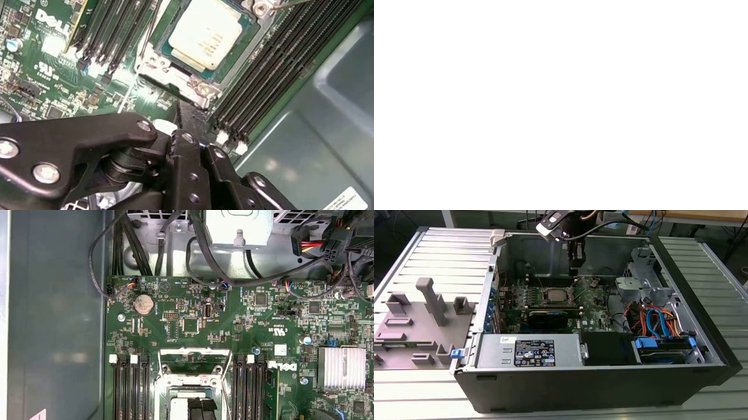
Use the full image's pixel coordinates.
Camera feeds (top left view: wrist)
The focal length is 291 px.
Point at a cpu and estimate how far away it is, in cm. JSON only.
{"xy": [208, 33], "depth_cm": 20.7}
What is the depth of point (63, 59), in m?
0.23
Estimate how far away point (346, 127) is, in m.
0.18
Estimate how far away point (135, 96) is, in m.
0.24
